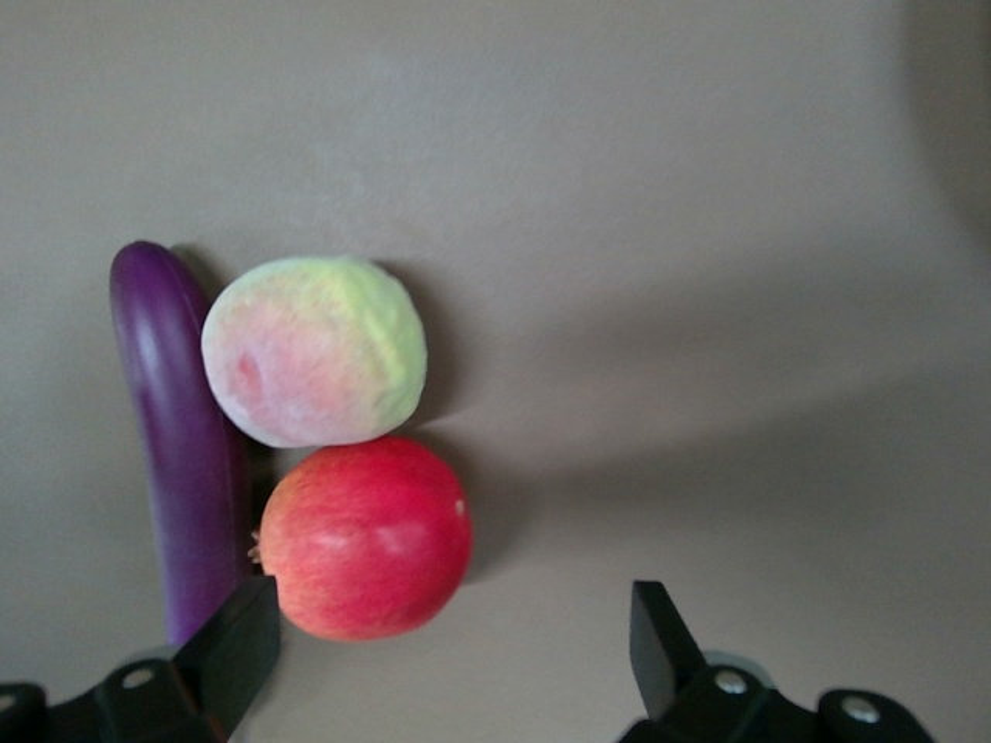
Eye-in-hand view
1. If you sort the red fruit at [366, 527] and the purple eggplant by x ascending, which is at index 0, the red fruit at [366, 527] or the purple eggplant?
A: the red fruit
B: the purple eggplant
B
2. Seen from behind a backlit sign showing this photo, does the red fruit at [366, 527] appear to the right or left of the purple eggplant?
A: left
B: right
A
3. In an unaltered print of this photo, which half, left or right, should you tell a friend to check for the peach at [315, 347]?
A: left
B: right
A
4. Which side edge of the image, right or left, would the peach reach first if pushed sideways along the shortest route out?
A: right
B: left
B
